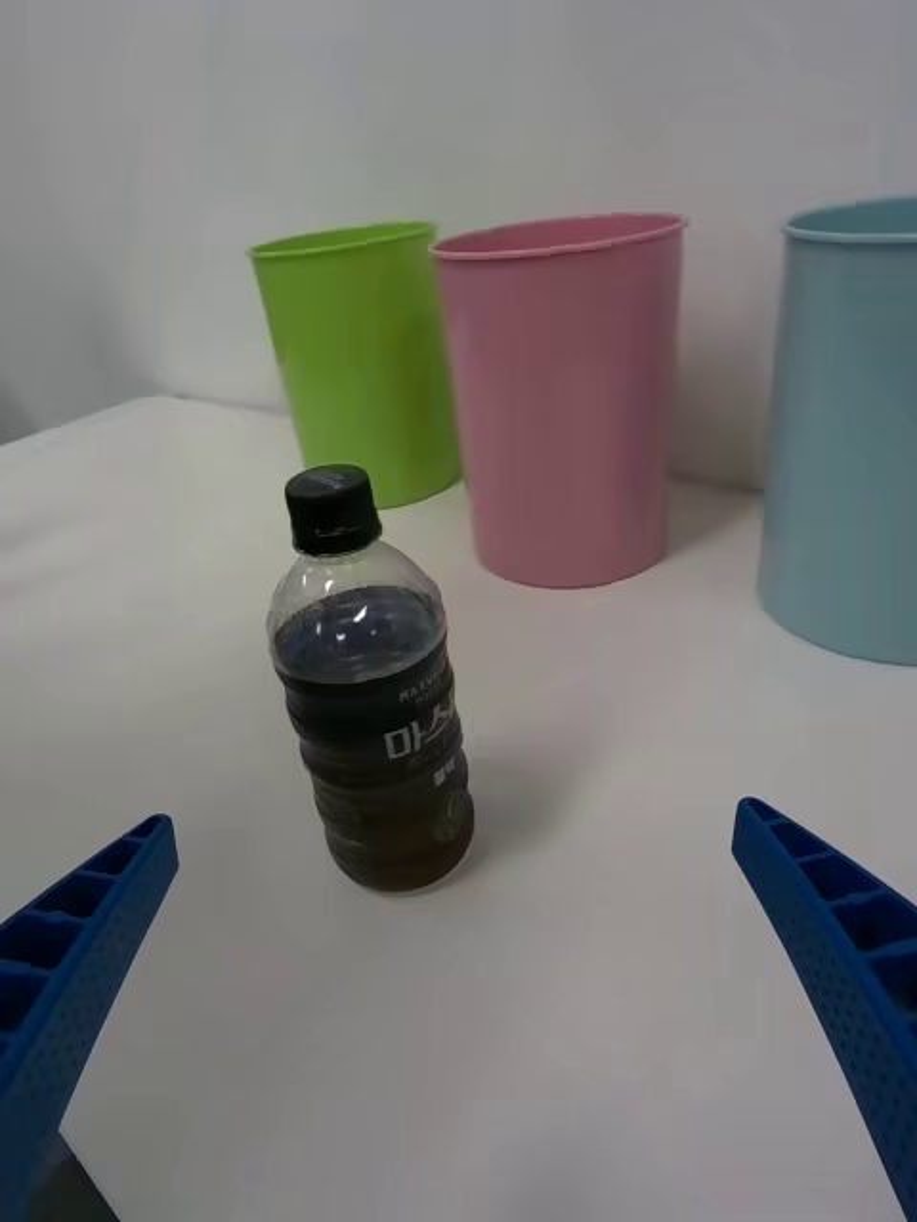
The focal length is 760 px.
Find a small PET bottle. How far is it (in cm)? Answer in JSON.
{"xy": [371, 707], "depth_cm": 27.0}
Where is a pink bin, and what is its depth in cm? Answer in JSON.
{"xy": [560, 394], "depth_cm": 45.1}
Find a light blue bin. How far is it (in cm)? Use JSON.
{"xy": [845, 430], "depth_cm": 37.2}
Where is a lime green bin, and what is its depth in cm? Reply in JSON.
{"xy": [360, 352], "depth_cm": 60.3}
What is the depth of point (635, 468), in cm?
48.5
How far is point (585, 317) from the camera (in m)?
0.425
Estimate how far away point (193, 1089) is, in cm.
26.6
